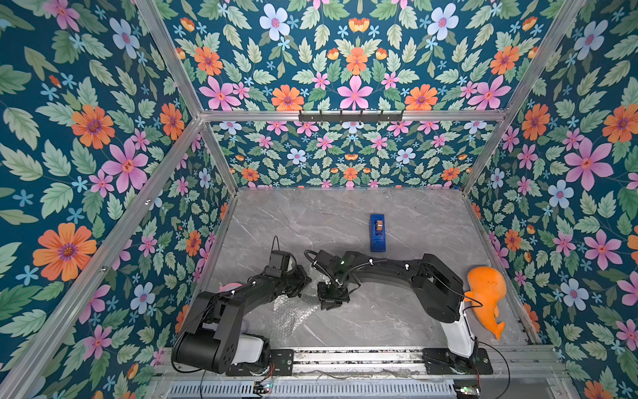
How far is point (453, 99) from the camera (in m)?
0.92
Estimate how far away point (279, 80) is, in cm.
85.6
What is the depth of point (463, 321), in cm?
56.4
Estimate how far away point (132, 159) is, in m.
0.67
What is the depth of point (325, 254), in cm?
72.5
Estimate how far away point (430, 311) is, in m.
0.52
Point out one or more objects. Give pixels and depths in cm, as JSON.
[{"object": "black hook rail", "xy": [341, 117], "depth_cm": 93.6}]
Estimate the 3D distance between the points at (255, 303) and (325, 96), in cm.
74.0
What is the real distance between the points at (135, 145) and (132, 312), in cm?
46.3
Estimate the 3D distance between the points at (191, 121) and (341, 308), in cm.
89.1
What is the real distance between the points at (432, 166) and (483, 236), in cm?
39.6
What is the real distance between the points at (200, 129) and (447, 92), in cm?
94.4
